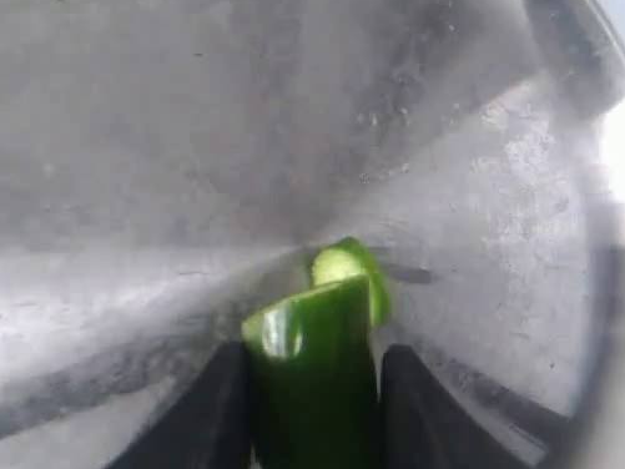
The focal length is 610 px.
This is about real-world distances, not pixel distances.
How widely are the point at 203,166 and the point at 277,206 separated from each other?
23mm

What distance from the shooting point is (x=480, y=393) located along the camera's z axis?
0.19m

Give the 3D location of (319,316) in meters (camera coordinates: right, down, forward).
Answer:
(0.001, 0.015, 0.117)

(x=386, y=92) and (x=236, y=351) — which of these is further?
(x=386, y=92)

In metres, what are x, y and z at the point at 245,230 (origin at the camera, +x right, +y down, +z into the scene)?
(-0.019, -0.001, 0.169)

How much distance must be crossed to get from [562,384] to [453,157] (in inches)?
3.11

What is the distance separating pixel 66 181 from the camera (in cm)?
15.5

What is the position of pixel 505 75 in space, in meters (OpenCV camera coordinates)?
(0.064, -0.053, 0.206)

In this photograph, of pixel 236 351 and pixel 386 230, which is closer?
pixel 236 351

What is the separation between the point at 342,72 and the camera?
0.19 metres

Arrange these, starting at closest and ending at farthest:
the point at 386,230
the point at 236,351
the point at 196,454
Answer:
the point at 196,454, the point at 236,351, the point at 386,230

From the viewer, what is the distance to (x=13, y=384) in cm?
14.5

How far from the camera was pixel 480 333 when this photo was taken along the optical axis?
7.42 inches

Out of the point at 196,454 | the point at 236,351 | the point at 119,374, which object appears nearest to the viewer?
the point at 196,454

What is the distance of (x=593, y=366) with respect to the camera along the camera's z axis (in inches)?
7.90

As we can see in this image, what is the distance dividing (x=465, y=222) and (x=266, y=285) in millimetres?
68

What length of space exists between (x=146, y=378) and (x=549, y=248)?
131 mm

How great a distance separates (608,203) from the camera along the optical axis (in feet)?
0.69

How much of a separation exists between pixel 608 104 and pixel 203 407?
189 millimetres

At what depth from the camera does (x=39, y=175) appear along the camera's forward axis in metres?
0.15

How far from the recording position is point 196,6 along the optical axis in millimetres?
174

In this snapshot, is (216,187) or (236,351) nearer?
(236,351)
